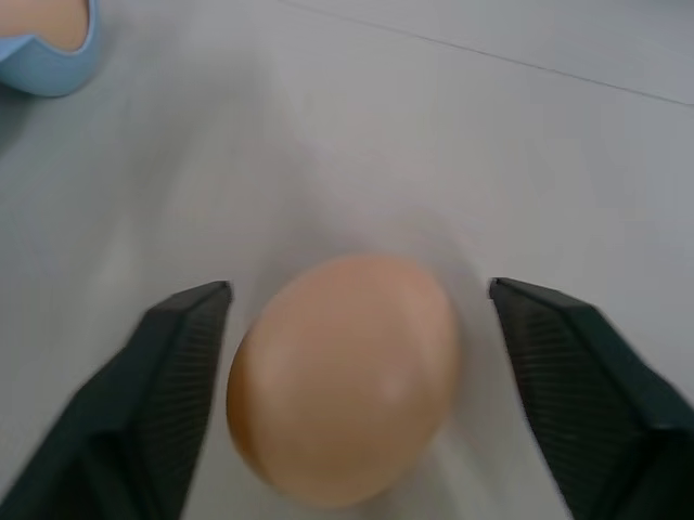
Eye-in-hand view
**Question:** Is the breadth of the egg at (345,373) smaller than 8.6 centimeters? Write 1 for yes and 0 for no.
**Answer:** 1

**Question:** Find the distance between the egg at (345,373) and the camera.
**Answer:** 7.5 centimeters

